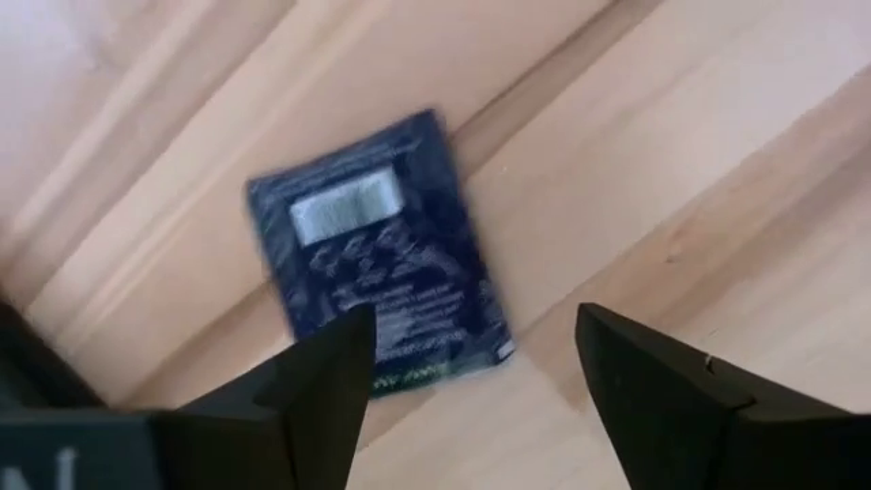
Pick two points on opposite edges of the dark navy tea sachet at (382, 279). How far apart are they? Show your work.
True size ≈ 7.4 cm
Opposite edges: (340, 149), (417, 387)
Size in the image = sqrt((417 - 340)^2 + (387 - 149)^2) = 250 px
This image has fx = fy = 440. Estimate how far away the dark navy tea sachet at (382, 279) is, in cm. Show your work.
Distance from the camera = focal length * true size / size in the image = 440 * 7.4 / 250 = 13.0 cm
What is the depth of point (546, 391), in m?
0.130
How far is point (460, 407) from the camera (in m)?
0.135
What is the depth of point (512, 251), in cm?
12.4
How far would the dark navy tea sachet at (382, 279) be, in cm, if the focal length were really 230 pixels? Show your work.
Distance from the camera = focal length * true size / size in the image = 230 * 7.4 / 250 = 6.8 cm
